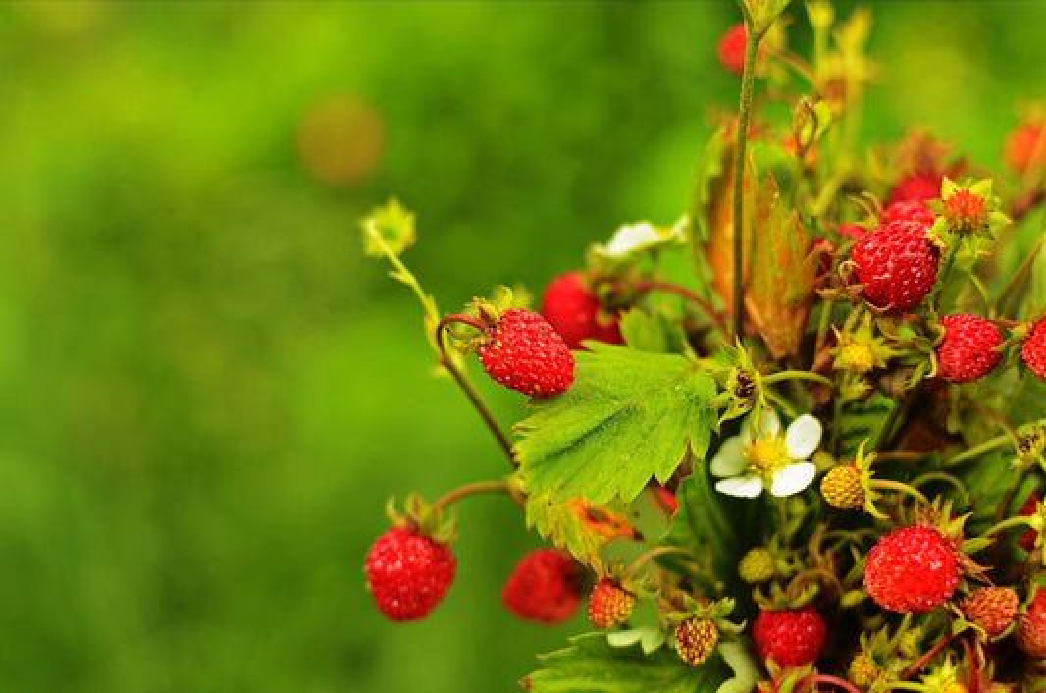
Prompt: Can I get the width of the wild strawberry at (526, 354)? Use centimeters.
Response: I'd put it at 1.3 cm.

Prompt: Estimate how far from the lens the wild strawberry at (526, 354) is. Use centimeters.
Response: 22.3 cm.

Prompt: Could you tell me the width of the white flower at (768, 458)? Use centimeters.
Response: roughly 1.5 cm

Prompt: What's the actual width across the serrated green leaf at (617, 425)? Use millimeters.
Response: Around 20 mm, I'd say.

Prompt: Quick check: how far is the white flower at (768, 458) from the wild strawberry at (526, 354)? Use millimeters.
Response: Around 36 mm, point to point.

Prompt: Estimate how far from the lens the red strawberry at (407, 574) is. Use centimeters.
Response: Roughly 25.0 cm.

